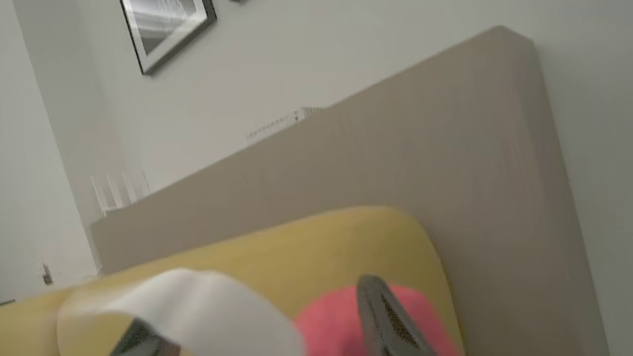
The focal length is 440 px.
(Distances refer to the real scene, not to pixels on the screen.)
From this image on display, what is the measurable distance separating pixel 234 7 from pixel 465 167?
921 millimetres

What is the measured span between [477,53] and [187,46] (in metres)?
1.045

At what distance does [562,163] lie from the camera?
0.937 m

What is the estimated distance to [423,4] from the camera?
110.4cm

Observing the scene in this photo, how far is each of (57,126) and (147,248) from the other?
0.637 m

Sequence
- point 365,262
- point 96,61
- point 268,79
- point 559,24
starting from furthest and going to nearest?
point 96,61
point 268,79
point 559,24
point 365,262

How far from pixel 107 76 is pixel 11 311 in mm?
1006

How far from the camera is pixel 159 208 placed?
1.339 meters

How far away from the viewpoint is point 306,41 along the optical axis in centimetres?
128.3

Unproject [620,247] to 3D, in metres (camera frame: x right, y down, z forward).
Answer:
(0.600, 0.140, 0.917)

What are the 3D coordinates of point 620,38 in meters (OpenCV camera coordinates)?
(0.555, -0.251, 0.909)

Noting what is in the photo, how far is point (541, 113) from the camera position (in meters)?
0.885

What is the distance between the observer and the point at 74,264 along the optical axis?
166.2 cm

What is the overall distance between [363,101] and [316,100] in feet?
1.217

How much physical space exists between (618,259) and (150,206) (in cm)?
121.1

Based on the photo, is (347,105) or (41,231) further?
(41,231)

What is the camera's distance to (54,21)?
1757 mm

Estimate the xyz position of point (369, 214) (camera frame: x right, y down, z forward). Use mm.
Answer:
(88, 63, 761)

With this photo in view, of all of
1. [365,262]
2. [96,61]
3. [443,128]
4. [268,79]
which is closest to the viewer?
[365,262]

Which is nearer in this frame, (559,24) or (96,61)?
(559,24)

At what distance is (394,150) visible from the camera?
89.6 cm

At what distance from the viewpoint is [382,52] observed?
1168 millimetres
